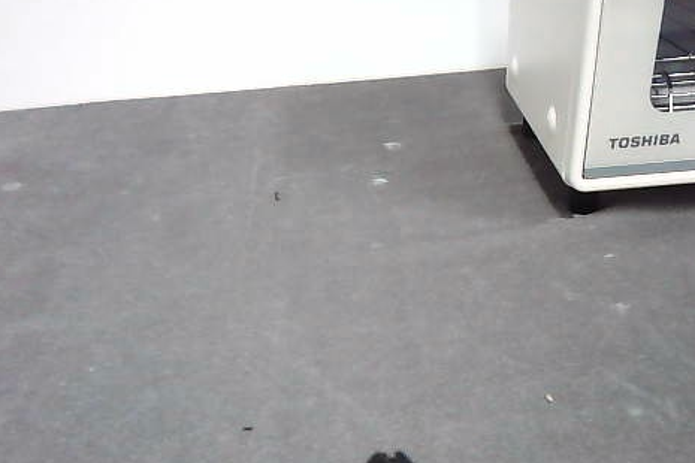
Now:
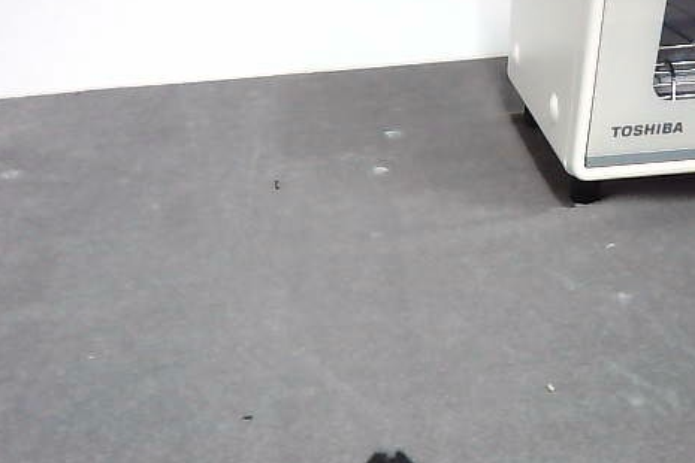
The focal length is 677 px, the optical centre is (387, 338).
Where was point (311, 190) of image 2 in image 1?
[311, 201]
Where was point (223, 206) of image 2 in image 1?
[223, 218]
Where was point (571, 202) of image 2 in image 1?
[570, 213]
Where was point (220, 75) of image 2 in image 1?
[221, 87]
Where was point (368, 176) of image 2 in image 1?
[368, 188]
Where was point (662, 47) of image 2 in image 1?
[659, 59]
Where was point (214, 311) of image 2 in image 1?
[214, 322]
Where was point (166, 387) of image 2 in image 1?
[166, 398]
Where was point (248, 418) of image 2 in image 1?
[248, 430]
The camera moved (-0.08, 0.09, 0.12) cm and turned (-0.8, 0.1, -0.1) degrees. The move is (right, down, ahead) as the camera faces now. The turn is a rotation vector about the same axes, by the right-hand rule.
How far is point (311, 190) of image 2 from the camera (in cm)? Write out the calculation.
Match in image 1: (311, 201)
Lens distortion: small
With the camera's turn undone = (311, 201) rotated by (0.8, -0.1, 0.1) degrees = (310, 191)
Disparity in x = 310 - 311 = -1 px, too small to triangulate
Estimated depth ≈ 48.3 cm
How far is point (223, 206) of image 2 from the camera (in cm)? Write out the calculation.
Match in image 1: (223, 218)
Lens distortion: small
With the camera's turn undone = (223, 218) rotated by (0.8, -0.1, 0.1) degrees = (222, 208)
Disparity in y = 208 - 206 = 2 px, too small to triangulate
Estimated depth ≈ 46.9 cm
